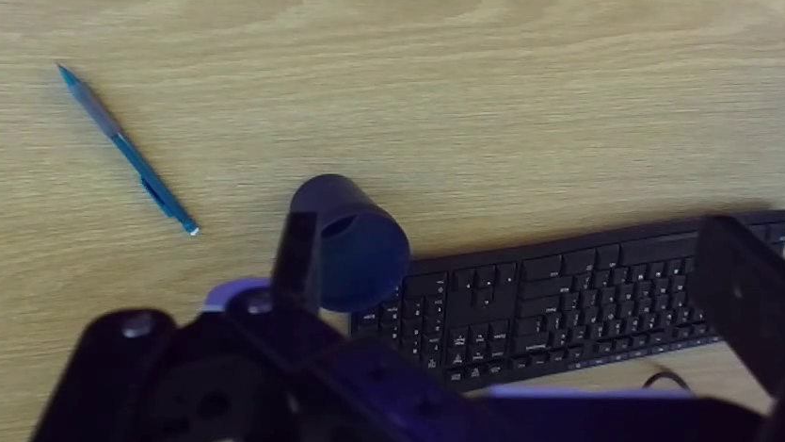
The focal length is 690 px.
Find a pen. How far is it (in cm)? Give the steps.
Position in the image: (154, 186)
Edges: (58, 63), (193, 235)
Apparent span = sqrt((193 - 58)^2 + (235 - 63)^2) = 219 px
Real span ≈ 14.4 cm
Depth = focal length * real span / apparent span = 690 * 14.4 / 219 = 45.4 cm
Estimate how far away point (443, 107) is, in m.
0.511
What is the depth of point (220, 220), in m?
0.495
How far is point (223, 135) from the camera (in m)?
0.470
